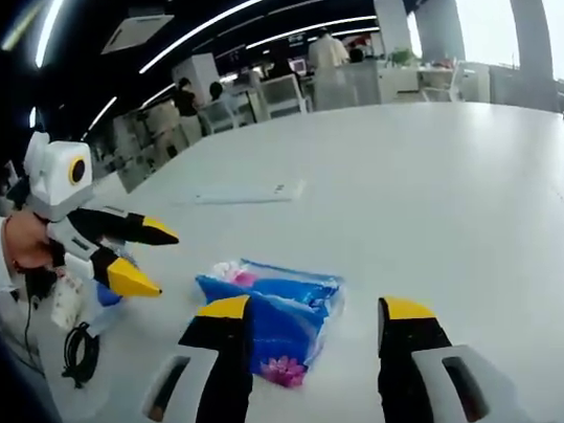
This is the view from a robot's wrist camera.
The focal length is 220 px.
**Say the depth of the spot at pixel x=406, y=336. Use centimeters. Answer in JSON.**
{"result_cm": 6.4}

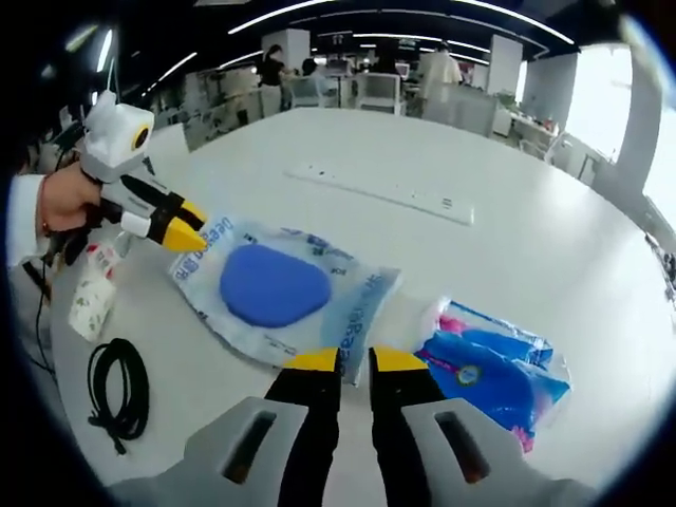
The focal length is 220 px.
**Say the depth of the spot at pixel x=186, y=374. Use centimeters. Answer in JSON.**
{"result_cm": 12.2}

